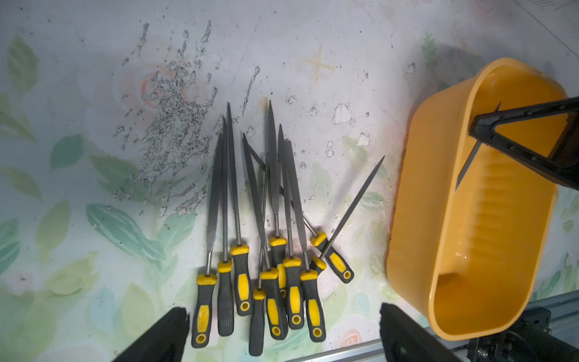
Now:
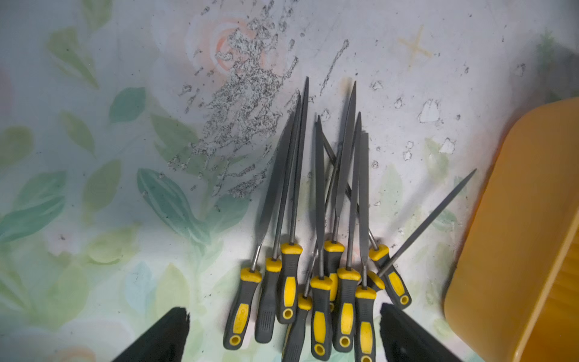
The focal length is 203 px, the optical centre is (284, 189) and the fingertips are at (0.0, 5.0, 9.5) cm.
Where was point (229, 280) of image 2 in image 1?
[189, 287]
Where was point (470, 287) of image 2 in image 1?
[398, 252]
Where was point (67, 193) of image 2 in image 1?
[21, 238]
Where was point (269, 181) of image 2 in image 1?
[210, 196]
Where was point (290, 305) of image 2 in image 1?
[245, 298]
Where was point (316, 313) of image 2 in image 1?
[268, 300]
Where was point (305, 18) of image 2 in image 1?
[217, 54]
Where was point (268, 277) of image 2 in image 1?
[222, 278]
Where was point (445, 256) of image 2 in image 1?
[381, 231]
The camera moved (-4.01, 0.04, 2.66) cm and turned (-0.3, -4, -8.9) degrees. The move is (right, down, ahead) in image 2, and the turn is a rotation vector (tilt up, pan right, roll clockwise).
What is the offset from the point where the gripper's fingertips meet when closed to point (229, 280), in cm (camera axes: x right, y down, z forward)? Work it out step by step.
Same point in image 1: (189, 287)
Lens distortion: small
Without the rotation = (189, 287) rotated by (0.3, 4, 8.9) degrees = (193, 268)
Disparity in x = 193 - 229 = -36 px
Pixels from centre = 193 - 284 = -91 px
Depth = (focal length × move right - pixels from centre × move ahead) / disparity = (203 × (-4.01) - (-91) × 2.66) / (-36) = (-814.03 - (-242.06)) / (-36) = -571.97 / (-36) = 15.9 cm
Right of the camera ≈ -4.3 cm
Down from the camera ≈ 6.7 cm
From the fingertips = (right, down, depth) - fingertips = (-4.3, 6.7, 15.9) - (0.0, 5.0, 9.5) = (-4.3, 1.7, 6.4) cm
Is that point where the fingertips would close? no
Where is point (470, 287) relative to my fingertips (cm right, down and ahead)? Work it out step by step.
Same point in image 1: (398, 252)
Lens distortion: small
Without the rotation = (398, 252) rotated by (0.3, 4, 8.9) degrees = (405, 272)
Disparity in x = 405 - 470 = -65 px
Pixels from centre = 405 - 284 = 121 px
Depth = (focal length × move right - pixels from centre × move ahead) / disparity = (203 × (-4.01) - 121 × 2.66) / (-65) = (-814.03 - 321.86) / (-65) = -1135.89 / (-65) = 17.5 cm
Right of the camera ≈ 16.2 cm
Down from the camera ≈ 8.0 cm
From the fingertips = (right, down, depth) - fingertips = (16.2, 8.0, 17.5) - (0.0, 5.0, 9.5) = (16.2, 3.0, 8.0) cm
Is that point where the fingertips would close? no
